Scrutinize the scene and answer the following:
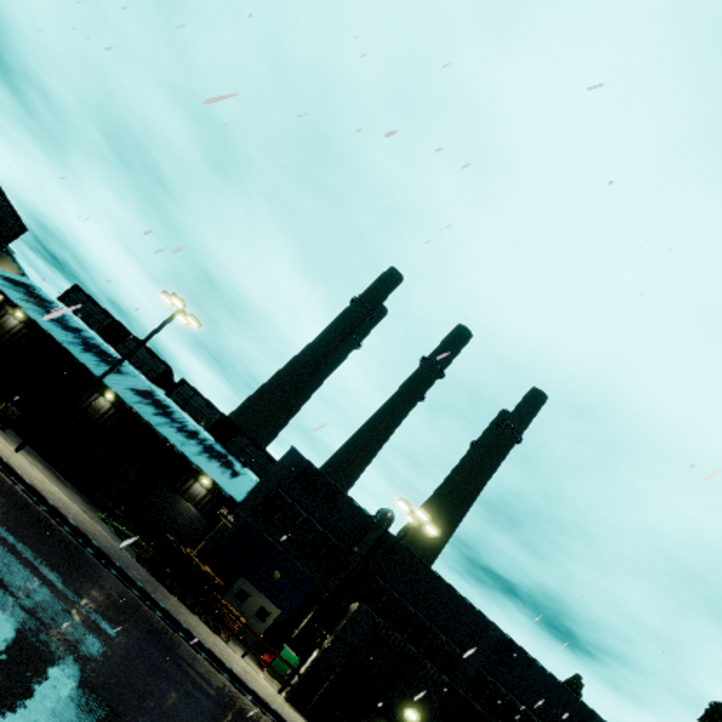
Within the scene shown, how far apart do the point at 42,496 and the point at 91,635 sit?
33.8ft

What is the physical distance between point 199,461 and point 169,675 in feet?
75.1

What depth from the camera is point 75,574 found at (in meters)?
14.4

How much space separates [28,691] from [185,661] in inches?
378

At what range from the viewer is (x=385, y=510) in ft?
108

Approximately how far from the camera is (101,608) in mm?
13446

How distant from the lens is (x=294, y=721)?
19.3 metres

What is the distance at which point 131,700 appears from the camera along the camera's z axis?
9410 millimetres

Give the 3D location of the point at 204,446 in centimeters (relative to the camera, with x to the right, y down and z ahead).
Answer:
(-1093, 621, 3841)

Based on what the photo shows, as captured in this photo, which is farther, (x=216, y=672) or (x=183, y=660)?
(x=216, y=672)

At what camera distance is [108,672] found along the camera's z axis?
9.77 m

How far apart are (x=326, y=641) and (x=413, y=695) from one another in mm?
4609

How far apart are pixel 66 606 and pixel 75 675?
10.9ft

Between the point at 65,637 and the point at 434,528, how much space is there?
1846 cm

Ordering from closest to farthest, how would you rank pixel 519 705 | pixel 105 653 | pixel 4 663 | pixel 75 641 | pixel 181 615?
1. pixel 4 663
2. pixel 75 641
3. pixel 105 653
4. pixel 181 615
5. pixel 519 705

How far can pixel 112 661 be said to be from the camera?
411 inches

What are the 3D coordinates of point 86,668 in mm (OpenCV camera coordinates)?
(-4711, 5322, 9080)

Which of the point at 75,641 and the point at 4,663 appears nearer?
the point at 4,663

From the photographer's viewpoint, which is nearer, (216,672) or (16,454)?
(216,672)

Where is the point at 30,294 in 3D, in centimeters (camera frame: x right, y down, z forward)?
(-2328, -432, 3989)

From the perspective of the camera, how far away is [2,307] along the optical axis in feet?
138

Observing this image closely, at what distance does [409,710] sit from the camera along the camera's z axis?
22441 mm

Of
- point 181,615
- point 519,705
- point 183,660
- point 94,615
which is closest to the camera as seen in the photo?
point 94,615
